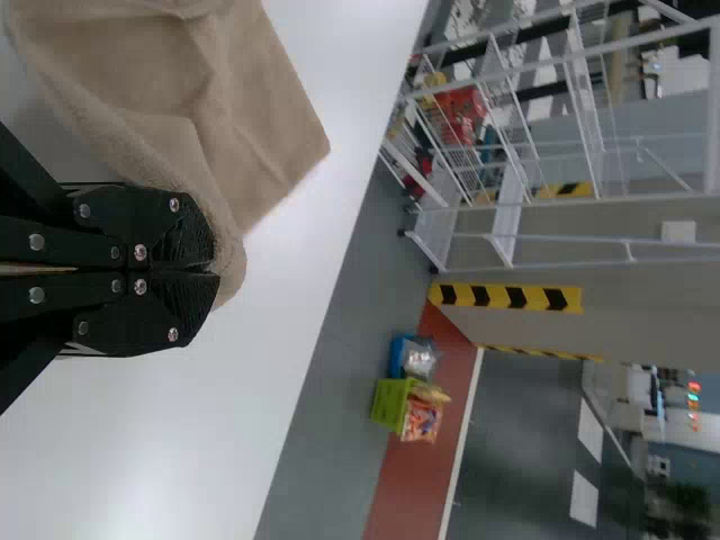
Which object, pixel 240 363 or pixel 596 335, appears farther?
pixel 596 335

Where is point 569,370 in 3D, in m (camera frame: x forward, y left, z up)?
(5.324, -2.471, -1.252)

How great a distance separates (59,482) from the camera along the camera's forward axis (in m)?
0.364

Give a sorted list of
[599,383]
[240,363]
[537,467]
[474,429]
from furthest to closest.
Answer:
[599,383]
[537,467]
[474,429]
[240,363]

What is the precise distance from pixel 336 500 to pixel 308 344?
5.118 feet

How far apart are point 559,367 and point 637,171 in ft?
10.869

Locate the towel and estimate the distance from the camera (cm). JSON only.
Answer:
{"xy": [264, 124], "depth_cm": 52.1}

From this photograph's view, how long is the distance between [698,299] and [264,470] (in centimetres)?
191.1

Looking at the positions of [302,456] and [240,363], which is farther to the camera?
[302,456]

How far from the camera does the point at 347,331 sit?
6.338ft

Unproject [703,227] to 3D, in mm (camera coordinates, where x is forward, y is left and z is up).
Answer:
(1890, -1458, 171)

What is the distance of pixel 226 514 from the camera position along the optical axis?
492 millimetres

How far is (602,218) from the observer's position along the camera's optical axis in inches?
85.61

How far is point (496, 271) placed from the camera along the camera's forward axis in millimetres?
2322

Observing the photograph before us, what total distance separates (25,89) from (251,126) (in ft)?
0.697

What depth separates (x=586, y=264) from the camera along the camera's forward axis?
209.4 cm

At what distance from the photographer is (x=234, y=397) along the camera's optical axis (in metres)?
0.502

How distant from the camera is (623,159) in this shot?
2.126m
